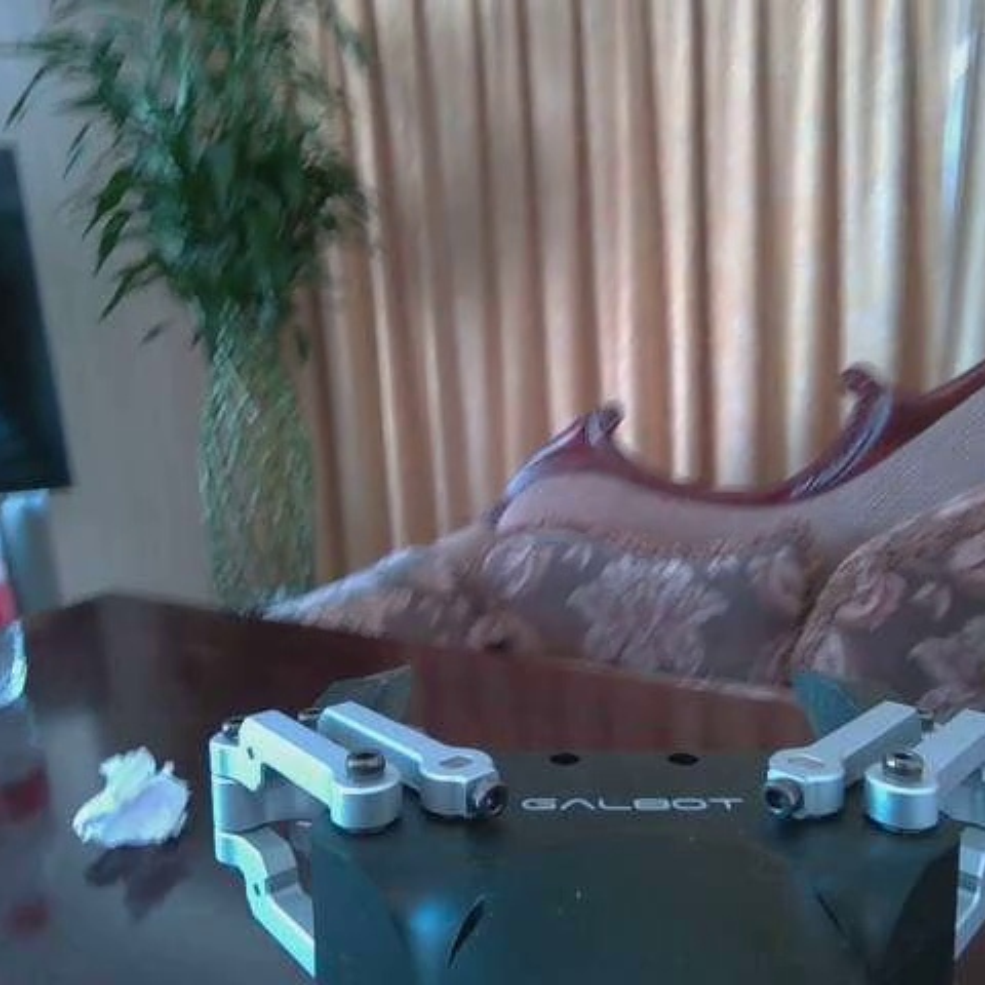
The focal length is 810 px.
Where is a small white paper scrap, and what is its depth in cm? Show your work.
Pixel: (138, 809)
Edge pixels: (102, 788), (179, 828)
Span in the image = √((179 − 102)² + (828 − 788)²) = 87 px
Actual span ≈ 4.6 cm
Distance from the camera = focal length × actual span / span in the image = 810 × 4.6 / 87 = 42.8 cm
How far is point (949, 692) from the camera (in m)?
1.294
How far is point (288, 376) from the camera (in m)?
2.256
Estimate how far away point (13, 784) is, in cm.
50.9
